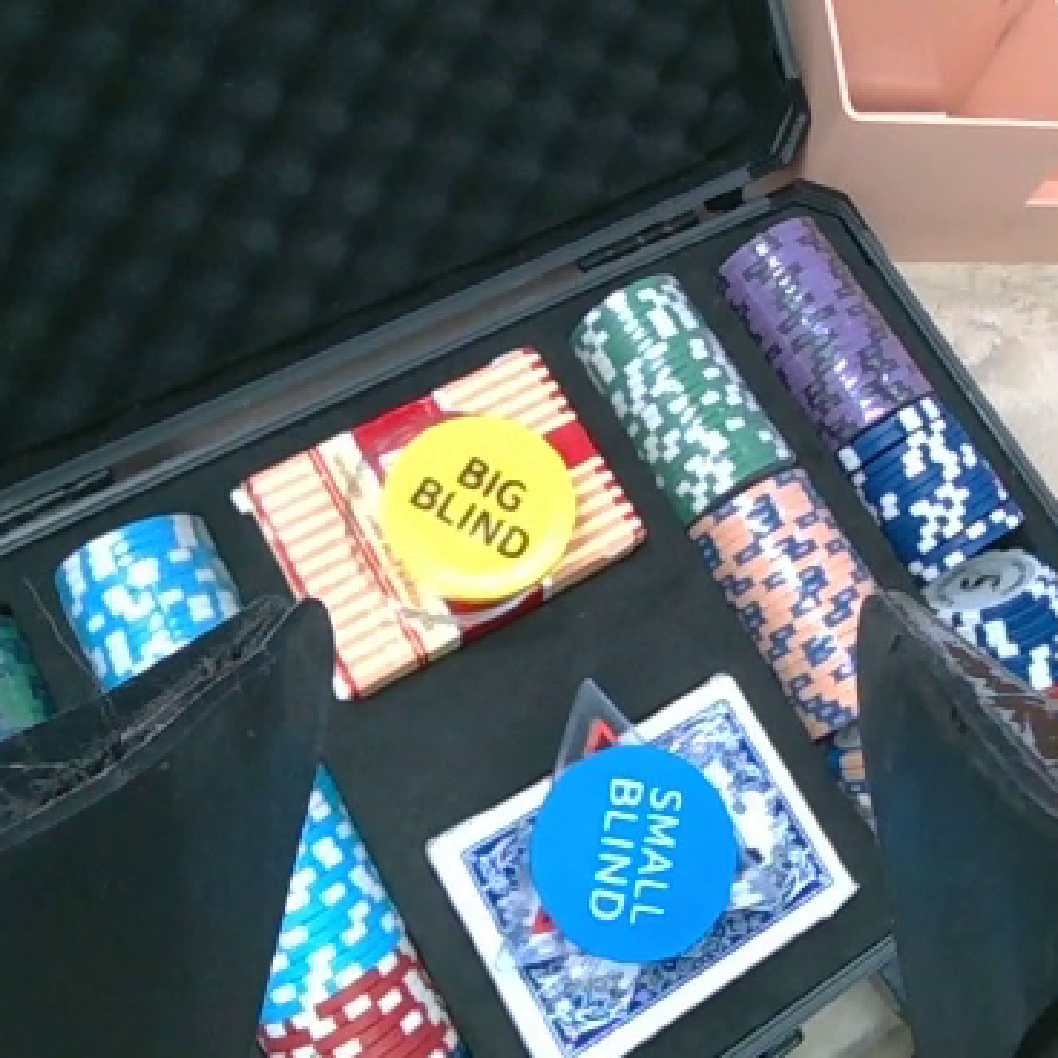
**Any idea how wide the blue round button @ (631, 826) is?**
4.9 cm

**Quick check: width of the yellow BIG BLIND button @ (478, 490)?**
4.9 cm

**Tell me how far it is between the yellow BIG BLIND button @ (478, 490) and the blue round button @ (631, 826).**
9.2 cm

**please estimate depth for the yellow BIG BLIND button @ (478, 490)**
32.2 cm

